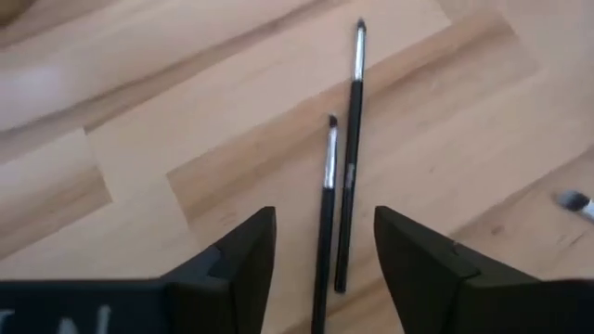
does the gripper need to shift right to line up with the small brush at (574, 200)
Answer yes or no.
Yes
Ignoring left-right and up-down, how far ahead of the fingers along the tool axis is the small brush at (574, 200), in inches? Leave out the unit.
1.6
